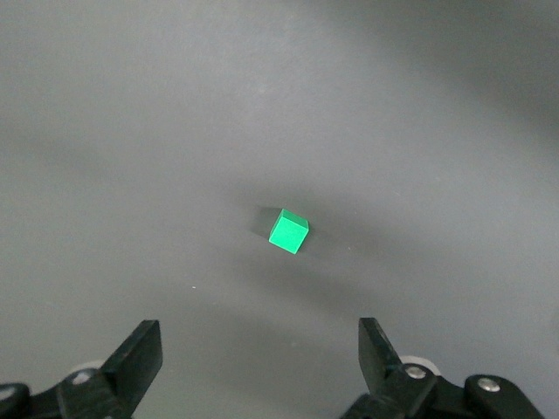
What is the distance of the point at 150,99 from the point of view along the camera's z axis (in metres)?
0.387

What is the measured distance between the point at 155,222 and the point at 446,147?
36.6cm

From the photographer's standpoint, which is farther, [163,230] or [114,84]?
[163,230]

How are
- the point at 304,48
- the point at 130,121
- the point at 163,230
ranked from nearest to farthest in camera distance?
the point at 304,48
the point at 130,121
the point at 163,230

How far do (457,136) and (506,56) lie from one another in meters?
0.095

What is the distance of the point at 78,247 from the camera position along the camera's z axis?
1.435ft

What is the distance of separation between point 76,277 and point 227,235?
21.4cm

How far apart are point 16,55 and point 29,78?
0.026 meters

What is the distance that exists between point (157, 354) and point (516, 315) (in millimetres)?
487

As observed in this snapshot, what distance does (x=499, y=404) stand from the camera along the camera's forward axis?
8.9 cm

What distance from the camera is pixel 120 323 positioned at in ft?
1.528

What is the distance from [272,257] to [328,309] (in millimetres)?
106

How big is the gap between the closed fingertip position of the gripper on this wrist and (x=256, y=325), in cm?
31.4

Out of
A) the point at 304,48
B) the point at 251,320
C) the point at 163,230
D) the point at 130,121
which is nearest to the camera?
the point at 304,48

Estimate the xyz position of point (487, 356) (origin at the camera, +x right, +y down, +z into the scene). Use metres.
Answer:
(0.289, 0.202, 0.472)

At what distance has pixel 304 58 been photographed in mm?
372

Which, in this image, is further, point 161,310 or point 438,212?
point 161,310

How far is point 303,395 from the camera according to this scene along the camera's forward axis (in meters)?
0.492

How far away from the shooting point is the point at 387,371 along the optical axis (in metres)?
0.114

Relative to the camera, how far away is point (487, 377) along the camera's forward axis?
0.326 feet

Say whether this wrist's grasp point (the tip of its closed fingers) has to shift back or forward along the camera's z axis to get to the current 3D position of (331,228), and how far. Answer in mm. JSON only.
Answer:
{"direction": "forward", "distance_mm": 261}

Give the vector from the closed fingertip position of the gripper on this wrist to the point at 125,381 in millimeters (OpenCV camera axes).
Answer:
(-45, -3, -46)

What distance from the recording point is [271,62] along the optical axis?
0.375 meters

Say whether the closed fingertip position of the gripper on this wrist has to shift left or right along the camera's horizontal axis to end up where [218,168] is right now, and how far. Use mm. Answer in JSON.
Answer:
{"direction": "left", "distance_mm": 66}

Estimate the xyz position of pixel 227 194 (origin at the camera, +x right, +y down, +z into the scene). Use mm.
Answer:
(-67, -24, 419)

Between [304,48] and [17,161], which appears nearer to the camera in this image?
[304,48]

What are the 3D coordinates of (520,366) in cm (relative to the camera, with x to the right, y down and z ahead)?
(33.6, 21.6, 47.4)
